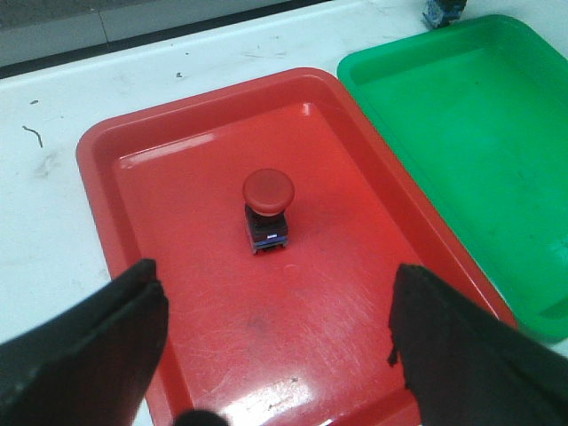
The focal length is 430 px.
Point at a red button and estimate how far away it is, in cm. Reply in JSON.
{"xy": [267, 188], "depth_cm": 31.5}
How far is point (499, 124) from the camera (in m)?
0.471
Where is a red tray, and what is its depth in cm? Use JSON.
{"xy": [279, 341], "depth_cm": 32.9}
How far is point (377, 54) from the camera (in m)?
0.478
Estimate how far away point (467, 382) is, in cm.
8.1
